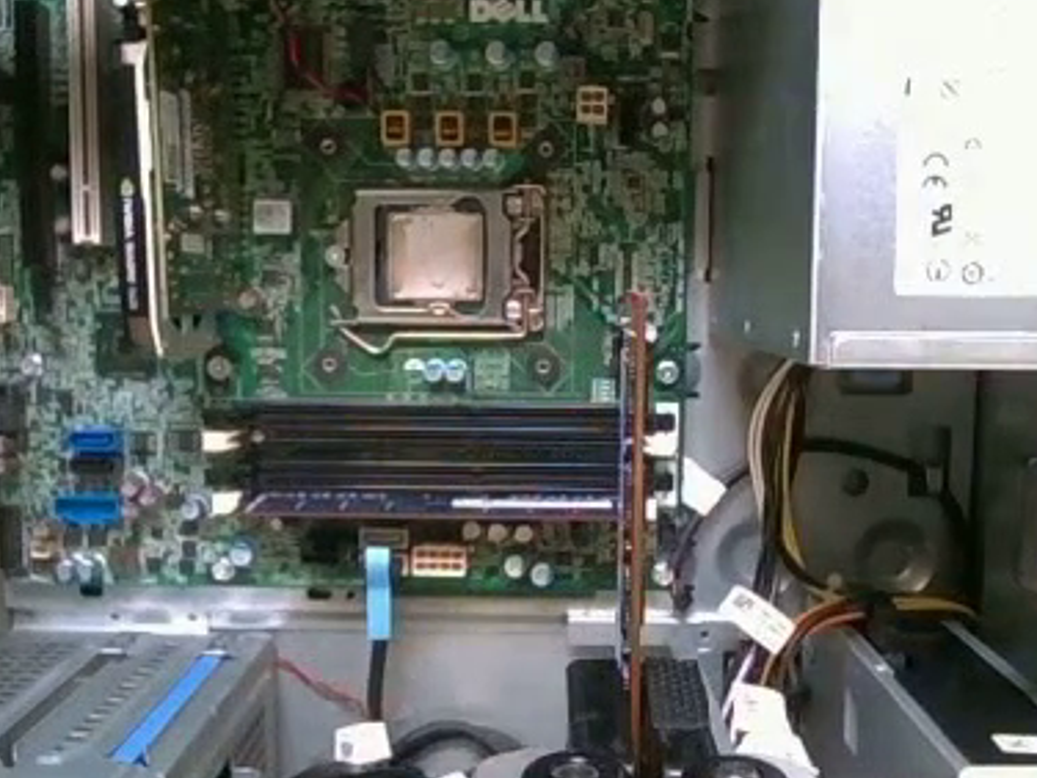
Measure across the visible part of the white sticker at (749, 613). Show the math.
Actual size ≈ 2.4 cm
Edges: (726, 597), (786, 639)
Apparent size = sqrt((786 - 726)^2 + (639 - 597)^2) = 73 px
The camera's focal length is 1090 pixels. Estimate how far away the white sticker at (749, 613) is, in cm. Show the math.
Depth = focal length * actual size / apparent size = 1090 * 2.4 / 73 = 35.8 cm
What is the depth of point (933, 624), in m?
0.358
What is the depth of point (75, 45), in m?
0.360
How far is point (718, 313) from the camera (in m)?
0.368
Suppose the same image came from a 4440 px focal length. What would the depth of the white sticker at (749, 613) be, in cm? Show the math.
Depth = focal length * actual size / apparent size = 4440 * 2.4 / 73 = 146.0 cm
